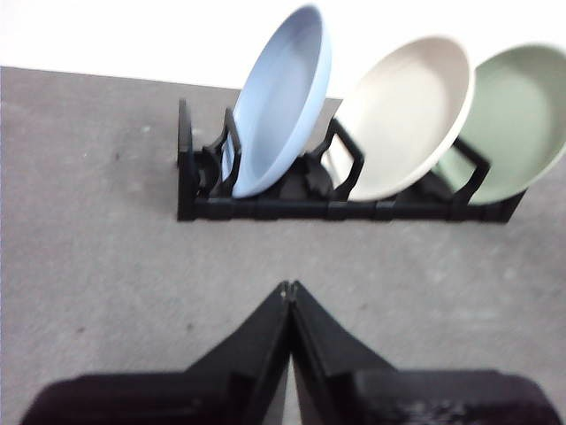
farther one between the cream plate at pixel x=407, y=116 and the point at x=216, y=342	the cream plate at pixel x=407, y=116
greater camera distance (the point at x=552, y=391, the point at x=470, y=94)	the point at x=470, y=94
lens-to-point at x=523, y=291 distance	405 mm
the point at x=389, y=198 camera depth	460 mm
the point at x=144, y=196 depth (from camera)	421 mm
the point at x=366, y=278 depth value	378 mm
